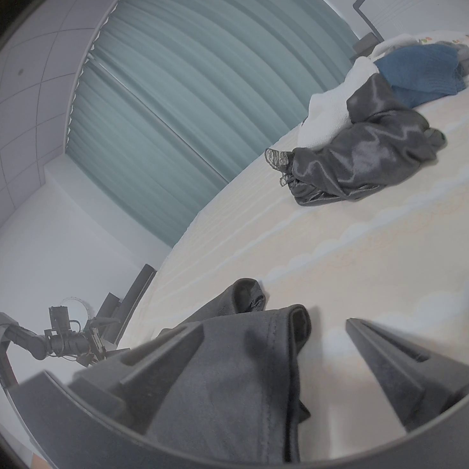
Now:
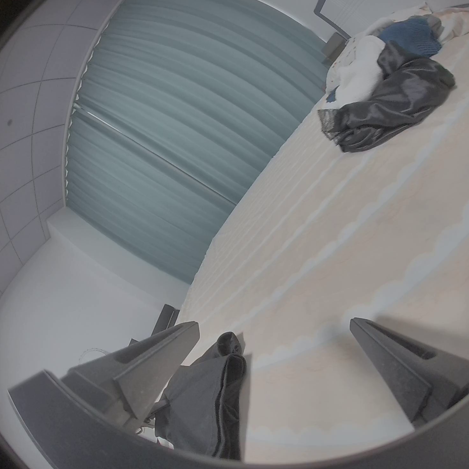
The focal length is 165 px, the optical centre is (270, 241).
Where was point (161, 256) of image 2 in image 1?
[150, 217]
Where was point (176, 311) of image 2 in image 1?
[155, 272]
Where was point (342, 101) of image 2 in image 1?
[300, 139]
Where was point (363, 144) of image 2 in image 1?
[301, 197]
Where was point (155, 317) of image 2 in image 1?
[134, 275]
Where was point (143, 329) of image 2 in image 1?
[121, 284]
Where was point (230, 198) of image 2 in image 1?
[224, 176]
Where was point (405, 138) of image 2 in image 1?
[329, 214]
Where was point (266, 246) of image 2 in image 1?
[210, 257]
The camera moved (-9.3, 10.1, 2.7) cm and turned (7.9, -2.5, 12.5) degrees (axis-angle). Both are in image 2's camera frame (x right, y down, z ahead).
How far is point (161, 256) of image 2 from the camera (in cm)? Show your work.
In image 1: (150, 217)
Lens distortion: too large to triangulate
Estimated depth ≈ 211.5 cm
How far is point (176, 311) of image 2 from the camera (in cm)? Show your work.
In image 1: (155, 272)
Lens distortion: too large to triangulate
Estimated depth ≈ 206.5 cm
